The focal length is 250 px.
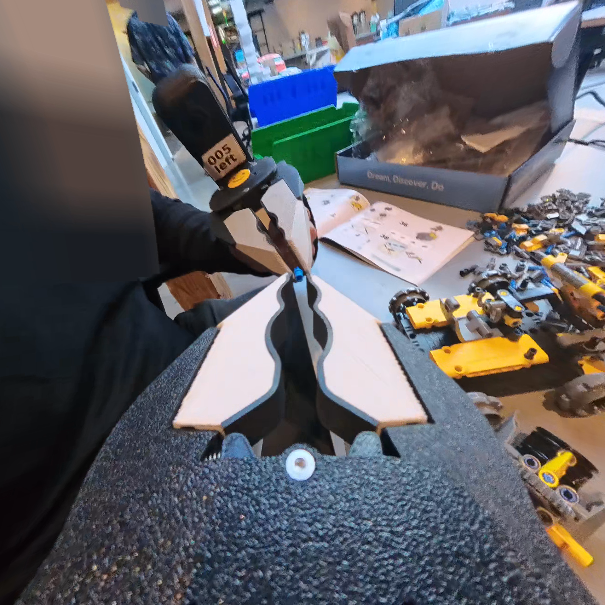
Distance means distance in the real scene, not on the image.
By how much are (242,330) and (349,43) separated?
1.804 metres

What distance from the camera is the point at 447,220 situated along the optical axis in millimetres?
384

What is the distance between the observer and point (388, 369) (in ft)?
0.258

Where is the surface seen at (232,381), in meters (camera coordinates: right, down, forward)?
(-0.020, 0.023, 0.074)

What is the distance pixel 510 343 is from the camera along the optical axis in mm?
188

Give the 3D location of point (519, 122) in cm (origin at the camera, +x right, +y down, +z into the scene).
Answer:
(32.3, -26.8, 37.9)

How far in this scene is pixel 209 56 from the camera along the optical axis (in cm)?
390.8

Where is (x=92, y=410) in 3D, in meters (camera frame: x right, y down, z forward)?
(-0.173, 0.089, 0.208)

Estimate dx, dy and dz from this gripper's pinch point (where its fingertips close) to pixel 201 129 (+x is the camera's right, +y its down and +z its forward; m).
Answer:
(-0.082, -0.128, 0.056)

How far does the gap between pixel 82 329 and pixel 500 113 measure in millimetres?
639

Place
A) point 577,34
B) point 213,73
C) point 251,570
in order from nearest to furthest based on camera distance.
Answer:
point 251,570 → point 577,34 → point 213,73

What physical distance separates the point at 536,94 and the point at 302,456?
56.4 centimetres

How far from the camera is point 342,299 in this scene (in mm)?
112

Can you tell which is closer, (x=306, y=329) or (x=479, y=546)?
(x=479, y=546)

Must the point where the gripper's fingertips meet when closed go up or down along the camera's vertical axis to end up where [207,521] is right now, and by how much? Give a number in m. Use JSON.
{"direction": "down", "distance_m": 0.052}

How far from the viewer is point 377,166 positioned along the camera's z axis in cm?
46.6

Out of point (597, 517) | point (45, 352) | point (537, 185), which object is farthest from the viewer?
point (537, 185)

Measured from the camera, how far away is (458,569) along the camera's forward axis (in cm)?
3.9

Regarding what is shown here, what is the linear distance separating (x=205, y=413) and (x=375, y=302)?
0.850 ft

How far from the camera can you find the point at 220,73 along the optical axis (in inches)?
155.68

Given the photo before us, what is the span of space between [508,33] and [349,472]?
0.457 m

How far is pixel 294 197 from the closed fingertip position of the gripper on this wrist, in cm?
7.8

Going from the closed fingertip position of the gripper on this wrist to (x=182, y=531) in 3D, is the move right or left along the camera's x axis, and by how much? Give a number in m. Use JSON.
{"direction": "left", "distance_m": 0.020}

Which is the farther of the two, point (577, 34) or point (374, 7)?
point (374, 7)

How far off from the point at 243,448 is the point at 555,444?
0.192m

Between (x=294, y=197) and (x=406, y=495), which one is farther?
(x=294, y=197)

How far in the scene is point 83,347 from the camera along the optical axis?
217 mm
